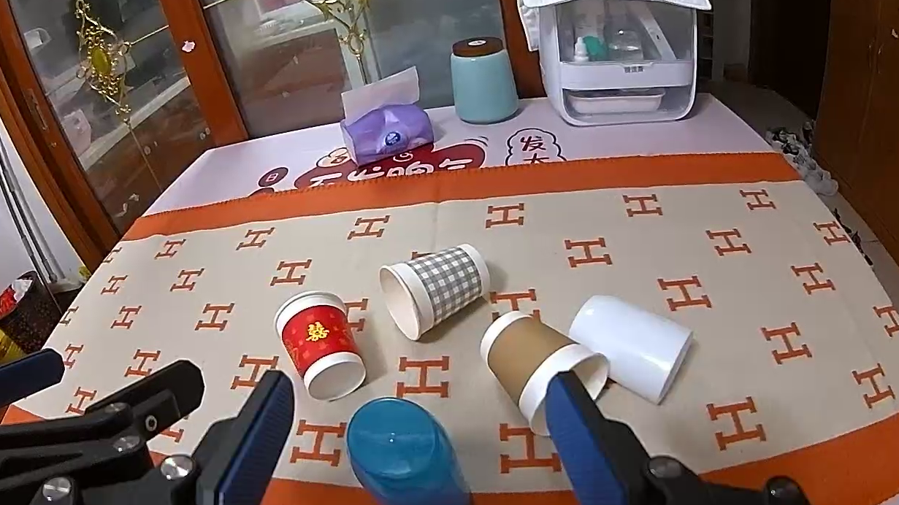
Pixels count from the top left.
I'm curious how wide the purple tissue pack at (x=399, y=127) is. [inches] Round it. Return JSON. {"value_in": 3}
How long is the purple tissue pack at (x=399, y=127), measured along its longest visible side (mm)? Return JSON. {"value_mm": 140}
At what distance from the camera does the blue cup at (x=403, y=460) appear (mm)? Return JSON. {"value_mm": 221}
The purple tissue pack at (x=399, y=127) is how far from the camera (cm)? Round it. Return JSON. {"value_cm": 69}
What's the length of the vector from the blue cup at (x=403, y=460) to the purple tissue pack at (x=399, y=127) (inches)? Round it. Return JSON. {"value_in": 22}
